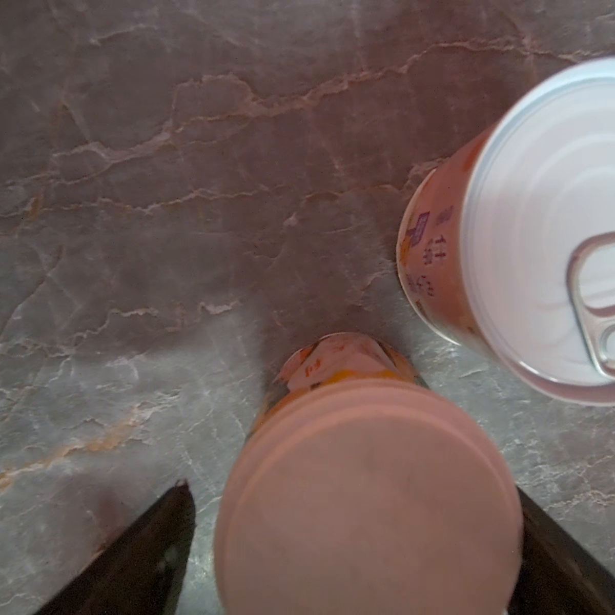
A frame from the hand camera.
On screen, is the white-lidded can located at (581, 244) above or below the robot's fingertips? above
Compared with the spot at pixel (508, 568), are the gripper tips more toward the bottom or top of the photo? top
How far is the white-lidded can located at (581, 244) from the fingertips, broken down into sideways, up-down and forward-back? 2.3 inches right, then 2.5 inches up, then 0.7 inches forward
